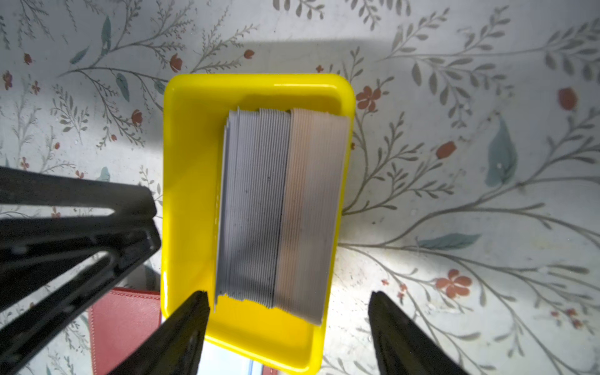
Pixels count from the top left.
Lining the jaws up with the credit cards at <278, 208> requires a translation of 6 mm left and 39 mm up.
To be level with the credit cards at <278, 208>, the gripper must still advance 13 mm.
